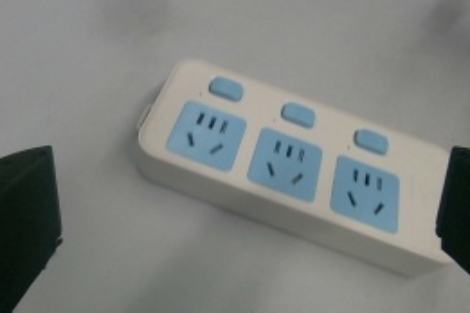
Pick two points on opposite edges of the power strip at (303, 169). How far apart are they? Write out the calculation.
True span ~ 7.4 cm
Endpoints: (281, 228), (327, 106)
Span in the image = sqrt((327 - 281)**2 + (228 - 106)**2) = 130 px
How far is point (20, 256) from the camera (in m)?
0.07
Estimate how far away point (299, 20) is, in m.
0.31
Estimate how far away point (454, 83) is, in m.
0.30
